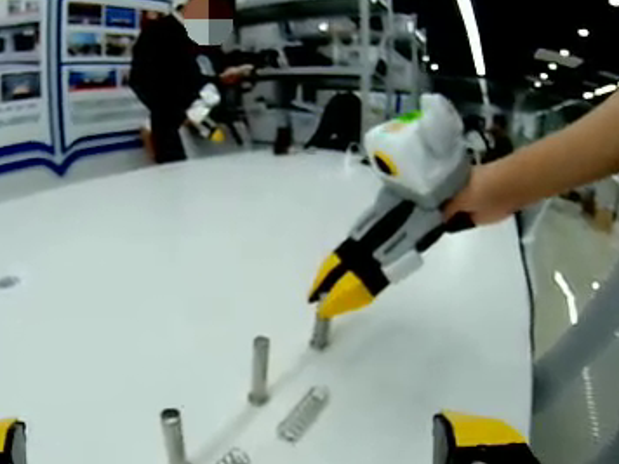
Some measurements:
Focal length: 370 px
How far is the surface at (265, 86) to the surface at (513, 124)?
12.2 ft
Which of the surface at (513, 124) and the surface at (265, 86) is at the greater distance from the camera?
the surface at (513, 124)
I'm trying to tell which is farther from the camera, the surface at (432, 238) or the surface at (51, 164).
the surface at (51, 164)
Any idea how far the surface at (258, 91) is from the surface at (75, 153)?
5.2 ft
